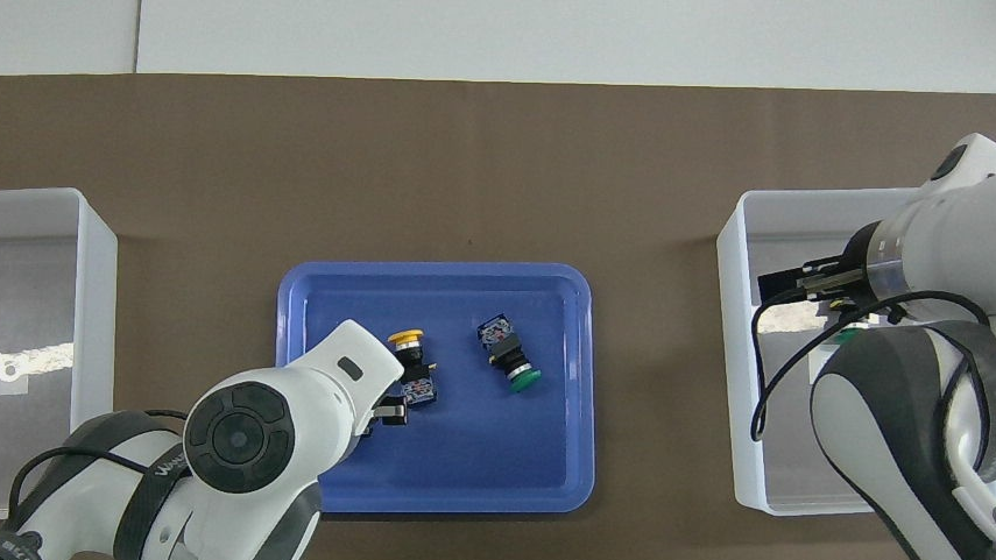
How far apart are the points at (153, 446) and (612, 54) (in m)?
0.699
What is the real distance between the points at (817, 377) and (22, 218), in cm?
83.7
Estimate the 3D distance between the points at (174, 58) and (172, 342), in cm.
33.7
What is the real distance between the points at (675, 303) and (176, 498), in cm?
58.3
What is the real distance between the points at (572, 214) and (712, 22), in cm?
29.4
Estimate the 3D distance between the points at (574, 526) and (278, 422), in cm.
44.5
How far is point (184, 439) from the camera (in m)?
0.501
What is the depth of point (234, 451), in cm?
49.8
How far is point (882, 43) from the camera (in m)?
0.943
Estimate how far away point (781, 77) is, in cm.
93.7
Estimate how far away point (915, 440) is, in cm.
43.1
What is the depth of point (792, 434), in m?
0.448
